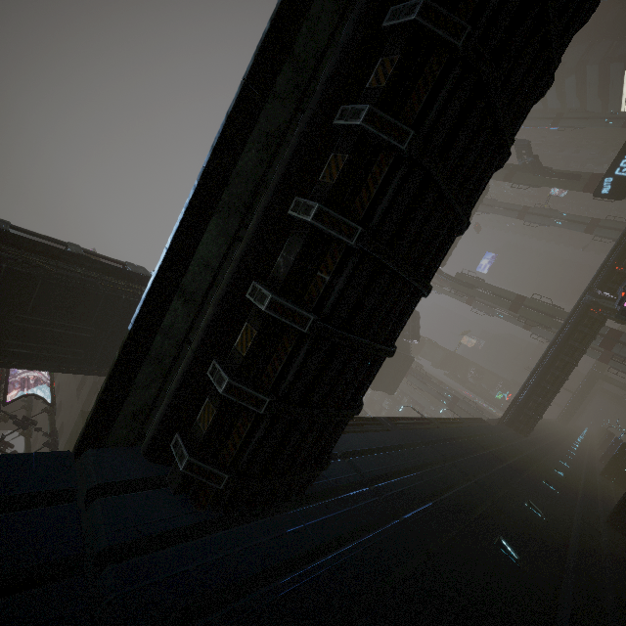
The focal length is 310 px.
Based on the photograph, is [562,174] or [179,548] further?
[562,174]

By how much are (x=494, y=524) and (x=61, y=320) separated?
18.2 metres

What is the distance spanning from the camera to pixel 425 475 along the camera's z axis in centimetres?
992

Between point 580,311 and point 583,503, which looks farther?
point 580,311

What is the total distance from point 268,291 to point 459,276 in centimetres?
4410

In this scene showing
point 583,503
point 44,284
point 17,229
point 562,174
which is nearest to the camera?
point 44,284

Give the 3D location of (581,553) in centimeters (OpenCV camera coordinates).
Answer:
(890, 796, 1038)

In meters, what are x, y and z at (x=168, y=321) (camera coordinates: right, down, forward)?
(-2.30, 0.13, 4.99)

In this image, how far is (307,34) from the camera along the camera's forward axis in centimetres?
445

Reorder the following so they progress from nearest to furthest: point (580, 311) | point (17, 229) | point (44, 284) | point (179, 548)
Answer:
1. point (179, 548)
2. point (44, 284)
3. point (17, 229)
4. point (580, 311)

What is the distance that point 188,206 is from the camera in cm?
445

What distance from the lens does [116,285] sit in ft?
48.4

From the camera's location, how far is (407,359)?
42.2m

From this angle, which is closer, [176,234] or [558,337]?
[176,234]

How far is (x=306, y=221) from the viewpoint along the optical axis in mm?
4273

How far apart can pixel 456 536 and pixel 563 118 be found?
2560 inches

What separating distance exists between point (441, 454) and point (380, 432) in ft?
10.5

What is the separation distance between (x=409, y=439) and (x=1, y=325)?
16.8m

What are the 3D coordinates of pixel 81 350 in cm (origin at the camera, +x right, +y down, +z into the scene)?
(-1088, 177, 1473)

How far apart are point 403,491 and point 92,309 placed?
1465 cm

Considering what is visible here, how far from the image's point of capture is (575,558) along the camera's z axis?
32.1 ft

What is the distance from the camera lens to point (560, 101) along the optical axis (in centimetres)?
5606

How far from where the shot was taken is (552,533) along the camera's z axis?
442 inches
